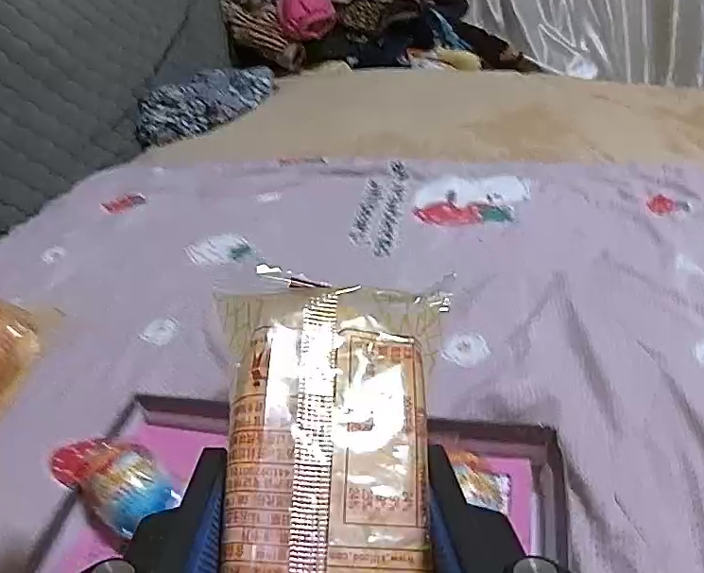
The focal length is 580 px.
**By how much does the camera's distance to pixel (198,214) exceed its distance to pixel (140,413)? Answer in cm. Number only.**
31.3

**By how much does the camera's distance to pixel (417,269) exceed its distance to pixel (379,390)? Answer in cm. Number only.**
45.3

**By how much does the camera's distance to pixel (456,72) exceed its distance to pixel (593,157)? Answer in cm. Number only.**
57.4

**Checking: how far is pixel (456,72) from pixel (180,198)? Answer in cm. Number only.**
91.9

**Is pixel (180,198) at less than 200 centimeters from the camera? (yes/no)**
Yes

